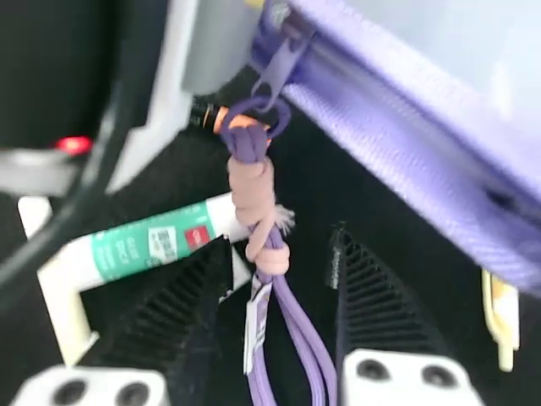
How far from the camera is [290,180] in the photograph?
17.9cm

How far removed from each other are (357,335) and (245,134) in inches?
2.83

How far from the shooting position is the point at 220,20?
0.062 m

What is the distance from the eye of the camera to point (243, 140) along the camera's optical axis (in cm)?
12.8

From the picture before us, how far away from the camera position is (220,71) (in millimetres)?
70

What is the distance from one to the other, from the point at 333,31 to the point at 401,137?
3.1 centimetres

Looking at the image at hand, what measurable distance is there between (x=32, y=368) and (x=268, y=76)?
0.157 m

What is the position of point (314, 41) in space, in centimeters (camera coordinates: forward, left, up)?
(10.2, -1.3, 4.2)

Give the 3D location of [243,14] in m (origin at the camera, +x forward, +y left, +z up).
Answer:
(0.066, 0.004, 0.031)

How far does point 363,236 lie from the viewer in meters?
0.179

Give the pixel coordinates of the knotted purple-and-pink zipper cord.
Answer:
[258, 208]

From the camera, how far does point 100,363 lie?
7.7 centimetres

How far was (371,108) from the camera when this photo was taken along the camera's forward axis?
0.327 feet

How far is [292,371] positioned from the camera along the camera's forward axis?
0.171 m

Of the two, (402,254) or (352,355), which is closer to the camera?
(352,355)

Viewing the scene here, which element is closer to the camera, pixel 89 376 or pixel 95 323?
pixel 89 376

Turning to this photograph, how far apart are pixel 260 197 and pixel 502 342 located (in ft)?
0.444

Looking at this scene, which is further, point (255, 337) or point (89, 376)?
point (255, 337)
